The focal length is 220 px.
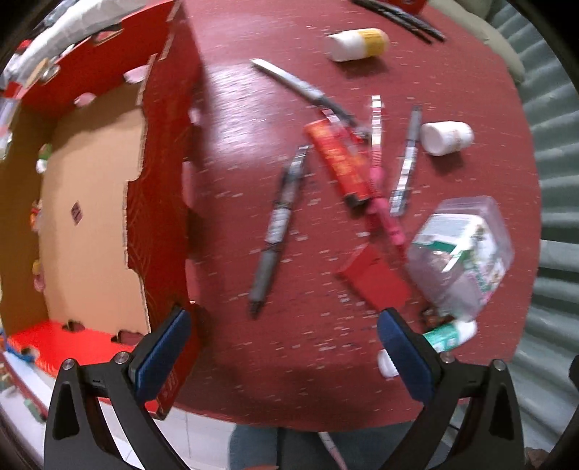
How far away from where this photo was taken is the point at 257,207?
0.175 metres

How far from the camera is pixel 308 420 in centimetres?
18.9

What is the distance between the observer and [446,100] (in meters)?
0.176

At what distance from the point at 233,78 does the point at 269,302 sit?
0.213 m

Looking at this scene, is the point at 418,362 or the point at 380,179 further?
the point at 380,179

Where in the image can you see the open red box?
(159, 173)

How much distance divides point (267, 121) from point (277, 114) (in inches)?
0.47

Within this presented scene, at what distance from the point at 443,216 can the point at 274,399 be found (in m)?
0.233

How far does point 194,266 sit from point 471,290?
22.3cm

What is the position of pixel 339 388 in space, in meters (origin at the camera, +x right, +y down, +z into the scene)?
(0.056, 0.144, 0.188)

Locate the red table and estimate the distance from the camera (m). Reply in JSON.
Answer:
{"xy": [253, 180], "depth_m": 0.174}

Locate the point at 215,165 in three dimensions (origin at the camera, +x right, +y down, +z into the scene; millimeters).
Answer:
(-58, -68, 172)

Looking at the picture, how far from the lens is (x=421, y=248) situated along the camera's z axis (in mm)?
154

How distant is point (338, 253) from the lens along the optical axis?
18.0 cm

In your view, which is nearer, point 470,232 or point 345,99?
point 470,232

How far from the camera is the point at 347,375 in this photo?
18.8 centimetres

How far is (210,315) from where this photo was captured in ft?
0.586

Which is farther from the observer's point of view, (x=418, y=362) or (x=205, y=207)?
(x=205, y=207)

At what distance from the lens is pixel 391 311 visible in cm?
10.1
